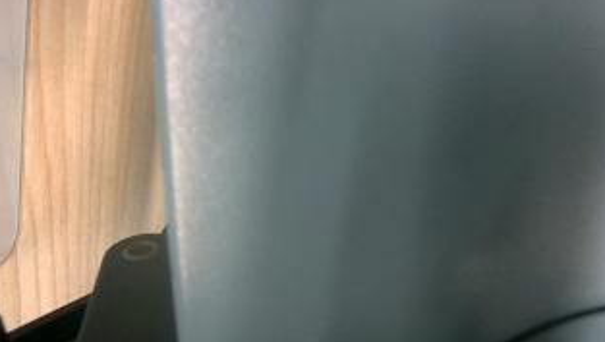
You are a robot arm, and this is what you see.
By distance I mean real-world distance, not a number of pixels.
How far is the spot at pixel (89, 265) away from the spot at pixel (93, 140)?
0.053 m
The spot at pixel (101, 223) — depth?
0.174 m
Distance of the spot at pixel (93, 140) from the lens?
0.170 m
